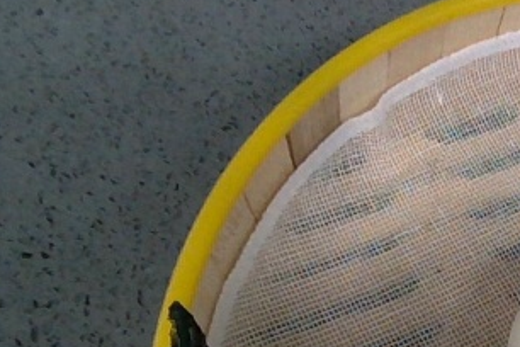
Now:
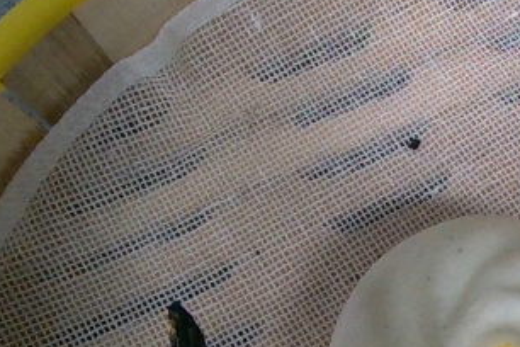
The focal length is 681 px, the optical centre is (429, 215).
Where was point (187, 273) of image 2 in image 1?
[385, 282]
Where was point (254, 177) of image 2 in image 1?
[434, 214]
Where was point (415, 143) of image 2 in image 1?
out of view
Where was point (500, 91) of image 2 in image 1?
out of view
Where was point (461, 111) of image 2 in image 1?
out of view
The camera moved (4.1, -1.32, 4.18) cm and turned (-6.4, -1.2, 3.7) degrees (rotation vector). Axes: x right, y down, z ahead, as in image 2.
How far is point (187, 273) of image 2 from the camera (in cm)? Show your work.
Match in image 1: (385, 282)
Lens distortion: small
Without the rotation = (385, 282) rotated by (6.4, 1.2, -3.7) degrees = (401, 208)
Parallax in x = 401 - 187 = 214 px
Pixels from centre = 401 - 429 = -28 px
Depth = (focal length × move right - pixels from centre × move ahead) / parallax = (681 × 4.1 - (-28) × 4.18) / 214 = (2792.1 - (-117.04)) / 214 = 2909.14 / 214 = 13.6 cm
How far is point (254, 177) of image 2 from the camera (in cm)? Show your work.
Match in image 1: (434, 214)
Lens distortion: small
Without the rotation = (434, 214) rotated by (6.4, 1.2, -3.7) degrees = (446, 137)
Parallax in x = 446 - 254 = 192 px
Pixels from centre = 446 - 429 = 17 px
Depth = (focal length × move right - pixels from centre × move ahead) / parallax = (681 × 4.1 - 17 × 4.18) / 192 = (2792.1 - 71.06) / 192 = 2721.04 / 192 = 14.2 cm
